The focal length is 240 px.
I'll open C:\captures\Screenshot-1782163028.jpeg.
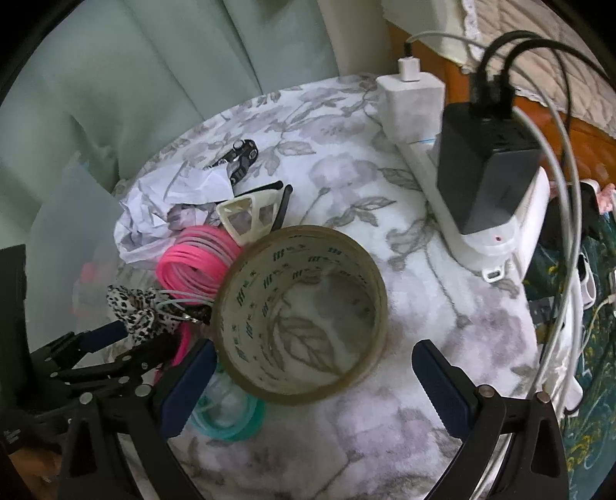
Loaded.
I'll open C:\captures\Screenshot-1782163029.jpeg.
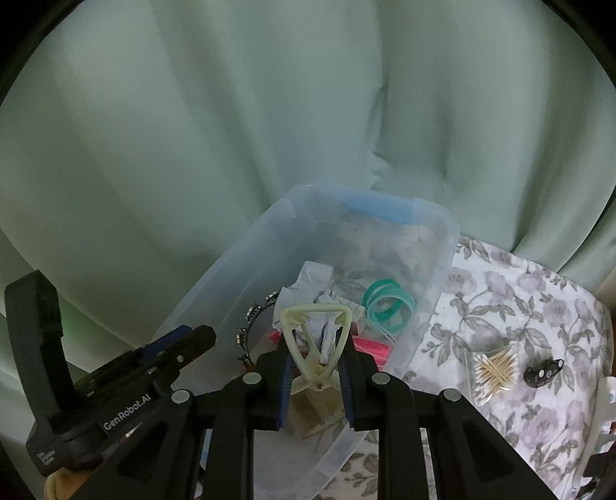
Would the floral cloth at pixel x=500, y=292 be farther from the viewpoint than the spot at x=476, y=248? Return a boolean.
false
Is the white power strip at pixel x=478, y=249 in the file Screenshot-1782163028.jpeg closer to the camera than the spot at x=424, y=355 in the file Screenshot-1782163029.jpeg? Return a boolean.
true
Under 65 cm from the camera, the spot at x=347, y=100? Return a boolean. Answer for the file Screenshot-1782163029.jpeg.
true
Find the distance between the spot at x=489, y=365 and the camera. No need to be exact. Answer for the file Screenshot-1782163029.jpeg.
22 cm
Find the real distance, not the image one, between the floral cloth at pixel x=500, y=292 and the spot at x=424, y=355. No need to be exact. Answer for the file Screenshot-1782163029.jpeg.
17 cm
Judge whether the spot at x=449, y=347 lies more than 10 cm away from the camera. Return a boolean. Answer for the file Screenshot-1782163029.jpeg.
true
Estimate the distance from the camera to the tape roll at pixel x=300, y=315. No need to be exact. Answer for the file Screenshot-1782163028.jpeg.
15 cm
